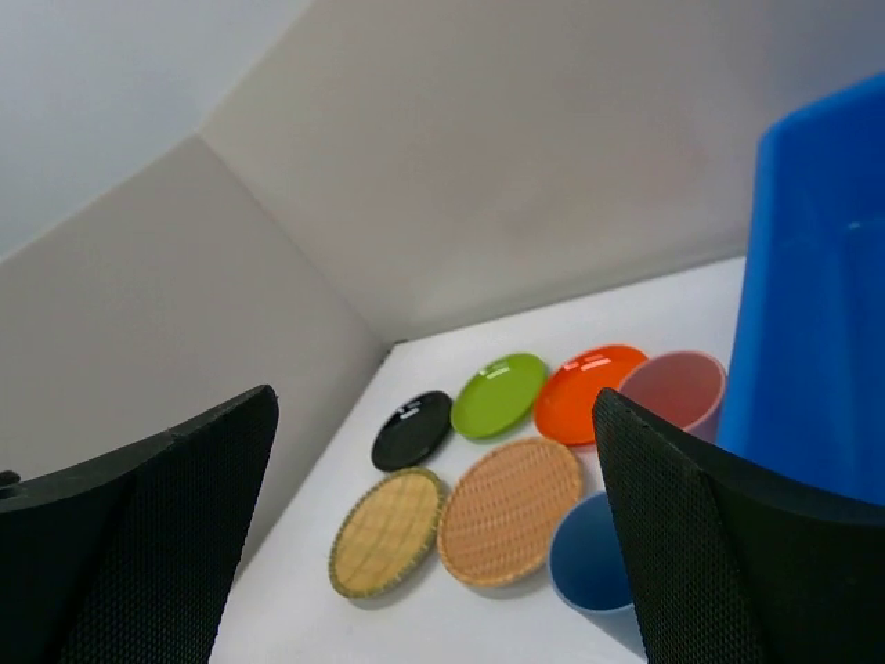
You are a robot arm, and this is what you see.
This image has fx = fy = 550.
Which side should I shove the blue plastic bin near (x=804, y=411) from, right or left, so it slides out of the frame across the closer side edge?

left

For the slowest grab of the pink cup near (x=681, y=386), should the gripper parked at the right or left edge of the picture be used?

left

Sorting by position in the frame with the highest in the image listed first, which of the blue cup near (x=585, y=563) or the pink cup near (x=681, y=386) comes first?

the pink cup

